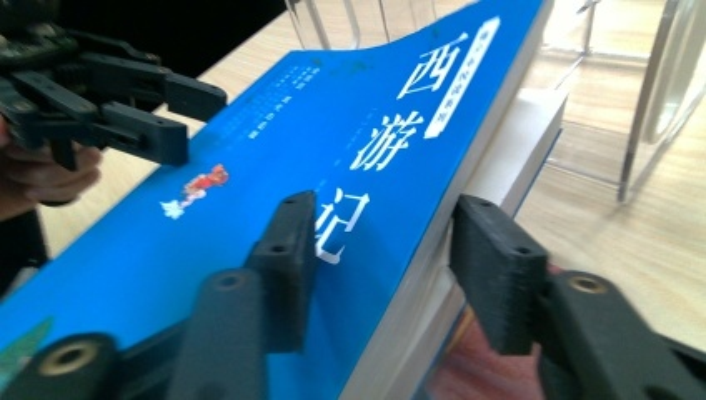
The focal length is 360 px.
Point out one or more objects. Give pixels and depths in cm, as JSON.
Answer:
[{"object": "blue book", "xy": [250, 207], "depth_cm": 14.8}]

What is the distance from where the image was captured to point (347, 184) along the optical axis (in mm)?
133

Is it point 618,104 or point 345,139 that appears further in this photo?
point 618,104

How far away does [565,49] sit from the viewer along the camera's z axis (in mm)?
292

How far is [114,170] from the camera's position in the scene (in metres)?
0.435

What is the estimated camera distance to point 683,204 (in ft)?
0.615

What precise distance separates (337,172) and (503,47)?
75 mm

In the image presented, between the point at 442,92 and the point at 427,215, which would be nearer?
the point at 427,215

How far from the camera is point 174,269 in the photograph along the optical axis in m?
0.141

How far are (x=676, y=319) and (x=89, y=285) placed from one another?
255 millimetres

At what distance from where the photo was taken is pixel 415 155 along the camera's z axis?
0.124m

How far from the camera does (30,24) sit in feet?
0.663

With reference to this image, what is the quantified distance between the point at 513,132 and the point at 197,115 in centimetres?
18.6

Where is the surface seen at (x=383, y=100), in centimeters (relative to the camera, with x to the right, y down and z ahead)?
(1.3, -4.2, 15.5)

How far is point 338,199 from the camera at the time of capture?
0.130m

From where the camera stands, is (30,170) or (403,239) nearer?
(403,239)

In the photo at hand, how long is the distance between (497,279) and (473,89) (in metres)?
0.067

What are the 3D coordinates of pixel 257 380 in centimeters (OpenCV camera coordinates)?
(-1.2, 2.3, 4.5)
